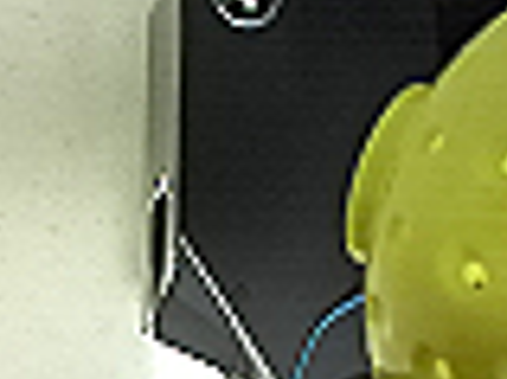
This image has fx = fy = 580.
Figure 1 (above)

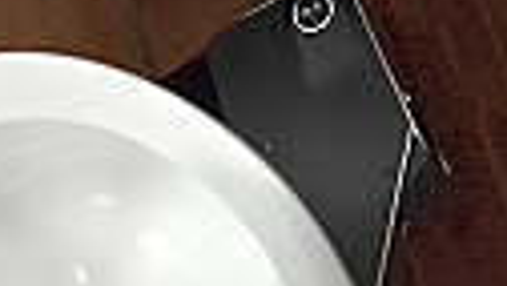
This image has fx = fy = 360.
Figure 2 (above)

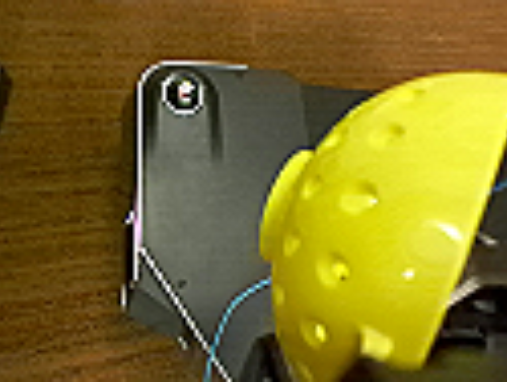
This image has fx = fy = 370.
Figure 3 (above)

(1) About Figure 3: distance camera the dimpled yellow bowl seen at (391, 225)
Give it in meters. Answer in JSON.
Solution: {"estimate_m": 0.081}
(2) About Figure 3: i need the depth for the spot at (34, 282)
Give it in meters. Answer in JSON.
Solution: {"estimate_m": 0.630}
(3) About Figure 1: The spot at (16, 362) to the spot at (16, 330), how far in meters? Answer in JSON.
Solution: {"estimate_m": 0.036}
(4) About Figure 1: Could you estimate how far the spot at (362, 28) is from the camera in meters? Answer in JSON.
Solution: {"estimate_m": 0.486}
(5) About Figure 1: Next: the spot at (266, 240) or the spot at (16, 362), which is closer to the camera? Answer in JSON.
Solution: {"estimate": "spot at (266, 240)"}
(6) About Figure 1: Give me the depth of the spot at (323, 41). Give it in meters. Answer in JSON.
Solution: {"estimate_m": 0.477}
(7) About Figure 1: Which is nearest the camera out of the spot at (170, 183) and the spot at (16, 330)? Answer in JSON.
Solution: {"estimate": "spot at (170, 183)"}
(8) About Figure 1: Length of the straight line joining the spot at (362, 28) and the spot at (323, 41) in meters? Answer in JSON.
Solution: {"estimate_m": 0.039}
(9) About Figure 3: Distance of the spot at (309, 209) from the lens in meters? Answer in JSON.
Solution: {"estimate_m": 0.099}
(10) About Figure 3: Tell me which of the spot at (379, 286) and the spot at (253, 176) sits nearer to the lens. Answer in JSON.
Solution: {"estimate": "spot at (379, 286)"}
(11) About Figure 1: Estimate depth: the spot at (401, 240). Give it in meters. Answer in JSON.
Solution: {"estimate_m": 0.105}
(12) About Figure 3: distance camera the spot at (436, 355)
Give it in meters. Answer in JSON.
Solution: {"estimate_m": 0.079}
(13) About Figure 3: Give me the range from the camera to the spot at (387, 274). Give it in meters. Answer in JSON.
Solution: {"estimate_m": 0.080}
